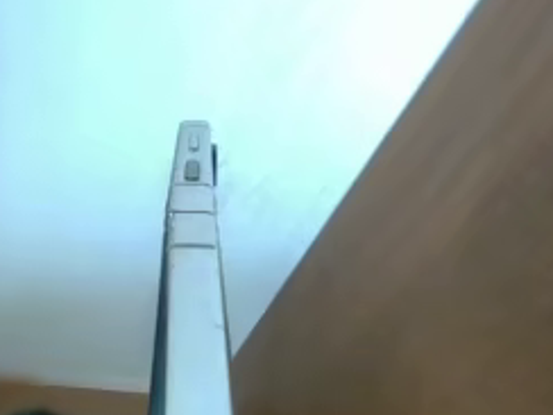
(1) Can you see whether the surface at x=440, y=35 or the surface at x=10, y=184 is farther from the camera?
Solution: The surface at x=10, y=184.
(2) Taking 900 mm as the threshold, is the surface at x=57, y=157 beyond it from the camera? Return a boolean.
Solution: False
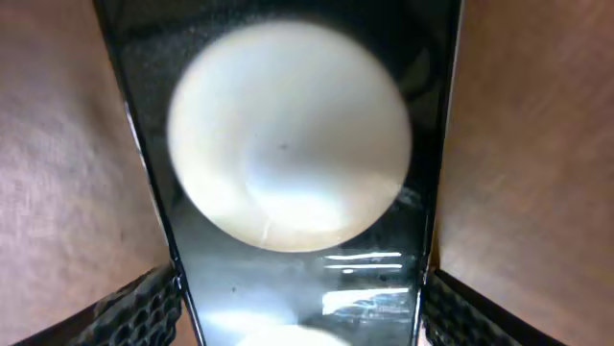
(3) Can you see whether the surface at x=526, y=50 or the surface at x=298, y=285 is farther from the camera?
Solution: The surface at x=298, y=285.
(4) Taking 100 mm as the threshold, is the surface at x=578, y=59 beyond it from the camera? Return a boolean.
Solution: False
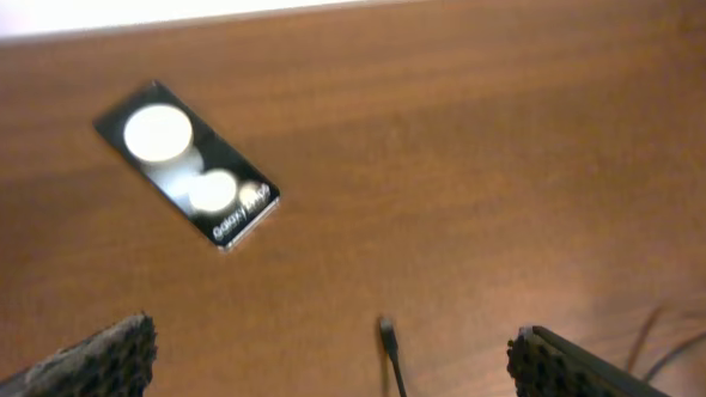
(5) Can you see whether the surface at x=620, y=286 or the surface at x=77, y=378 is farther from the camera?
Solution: The surface at x=620, y=286.
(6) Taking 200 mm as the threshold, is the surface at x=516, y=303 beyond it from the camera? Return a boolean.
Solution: True
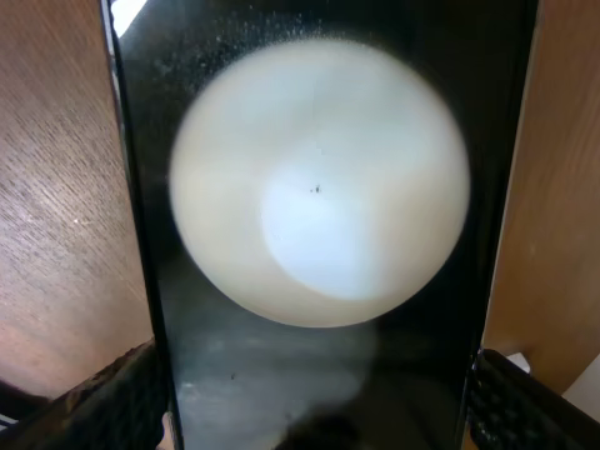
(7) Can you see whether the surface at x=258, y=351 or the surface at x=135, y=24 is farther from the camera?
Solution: The surface at x=258, y=351.
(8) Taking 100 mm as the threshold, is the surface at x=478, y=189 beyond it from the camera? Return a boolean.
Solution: False
